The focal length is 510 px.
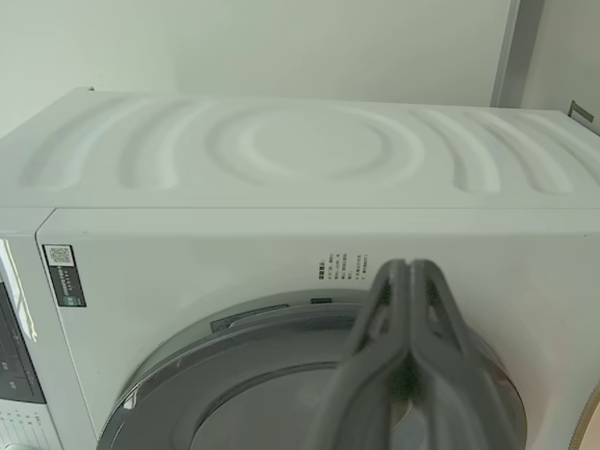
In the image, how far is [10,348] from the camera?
0.360 meters

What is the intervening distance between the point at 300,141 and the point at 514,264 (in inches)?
7.85

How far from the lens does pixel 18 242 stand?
320 mm

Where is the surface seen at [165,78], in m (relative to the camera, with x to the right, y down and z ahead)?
(-0.176, -0.195, 0.717)

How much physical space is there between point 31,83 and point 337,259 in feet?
1.861

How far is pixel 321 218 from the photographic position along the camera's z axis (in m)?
0.337

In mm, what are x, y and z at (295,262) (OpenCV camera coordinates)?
(-3, 24, 330)

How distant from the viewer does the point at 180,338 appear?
34.6 cm

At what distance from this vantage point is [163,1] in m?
0.670

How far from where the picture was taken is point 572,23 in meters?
0.583

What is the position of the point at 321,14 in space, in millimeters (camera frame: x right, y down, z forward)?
(28, -280, 686)

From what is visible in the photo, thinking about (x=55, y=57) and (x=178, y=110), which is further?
(x=55, y=57)

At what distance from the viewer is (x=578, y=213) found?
0.346 meters

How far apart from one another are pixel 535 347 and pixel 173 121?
352 millimetres

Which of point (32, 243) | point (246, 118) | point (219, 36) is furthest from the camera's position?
point (219, 36)

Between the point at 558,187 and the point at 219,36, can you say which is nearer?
the point at 558,187

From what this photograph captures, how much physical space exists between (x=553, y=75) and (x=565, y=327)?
0.403 m

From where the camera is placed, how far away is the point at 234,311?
338 mm

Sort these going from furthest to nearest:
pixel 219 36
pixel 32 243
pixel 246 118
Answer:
pixel 219 36 > pixel 246 118 > pixel 32 243

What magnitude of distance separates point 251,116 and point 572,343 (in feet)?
1.090

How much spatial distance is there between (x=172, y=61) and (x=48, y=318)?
45.1 centimetres

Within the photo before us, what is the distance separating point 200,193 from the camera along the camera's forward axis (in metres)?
0.360

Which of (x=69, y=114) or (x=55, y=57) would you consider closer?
(x=69, y=114)
